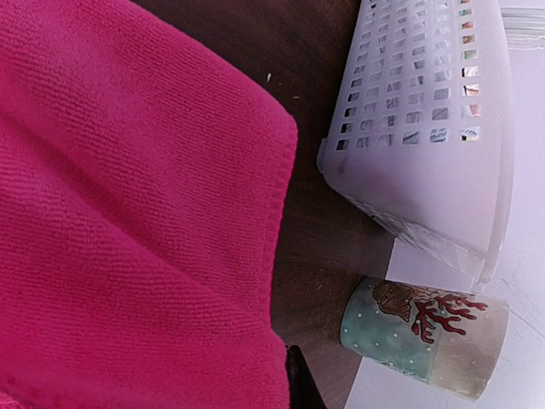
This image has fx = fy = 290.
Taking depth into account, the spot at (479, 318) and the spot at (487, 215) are 15 centimetres apart.
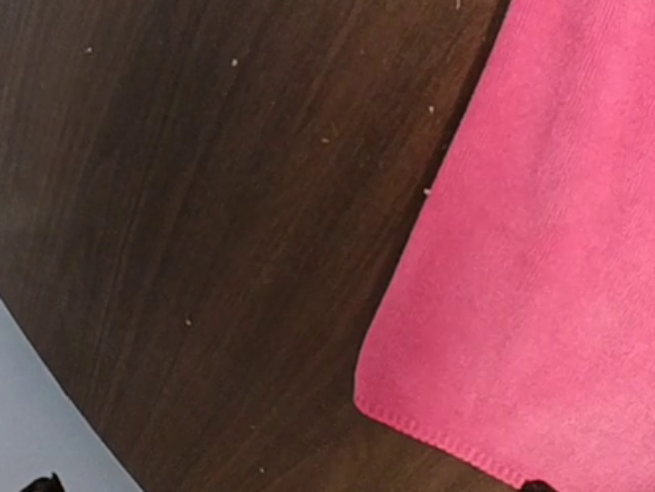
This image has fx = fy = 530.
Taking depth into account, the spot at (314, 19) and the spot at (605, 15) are 11 centimetres apart.
